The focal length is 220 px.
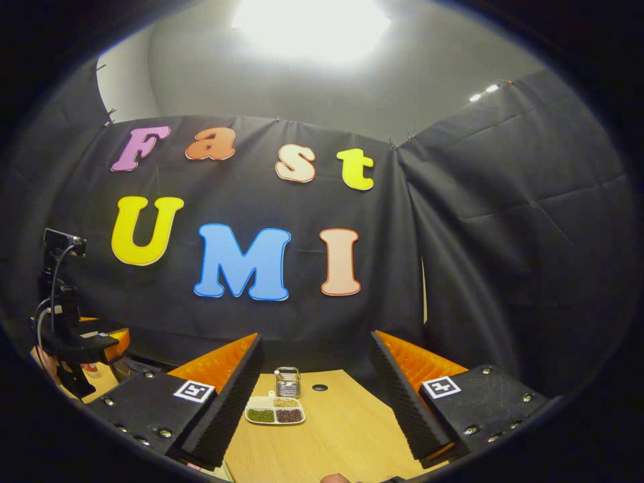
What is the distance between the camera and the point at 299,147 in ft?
3.221

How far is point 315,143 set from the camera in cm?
102.8

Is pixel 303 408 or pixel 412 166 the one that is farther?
pixel 412 166

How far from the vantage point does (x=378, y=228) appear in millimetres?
977

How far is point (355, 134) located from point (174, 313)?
55.72 inches

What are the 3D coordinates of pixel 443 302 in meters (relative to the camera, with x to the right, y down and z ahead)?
(0.529, 0.294, 0.799)

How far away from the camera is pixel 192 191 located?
75.8 cm

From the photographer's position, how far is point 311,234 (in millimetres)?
862

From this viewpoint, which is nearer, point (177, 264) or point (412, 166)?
point (177, 264)

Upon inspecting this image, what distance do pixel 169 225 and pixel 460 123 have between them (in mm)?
1478

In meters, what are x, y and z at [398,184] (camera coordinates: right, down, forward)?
(0.419, -0.349, 1.088)

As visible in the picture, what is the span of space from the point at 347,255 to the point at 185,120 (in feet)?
3.942

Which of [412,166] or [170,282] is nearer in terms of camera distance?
[170,282]

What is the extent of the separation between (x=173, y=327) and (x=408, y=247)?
1.081m

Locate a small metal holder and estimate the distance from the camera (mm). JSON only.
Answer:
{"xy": [287, 382], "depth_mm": 529}

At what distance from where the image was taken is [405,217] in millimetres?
1015

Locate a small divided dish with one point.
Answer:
(275, 414)

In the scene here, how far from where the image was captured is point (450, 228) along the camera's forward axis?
862 millimetres

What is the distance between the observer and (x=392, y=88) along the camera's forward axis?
159.0 cm
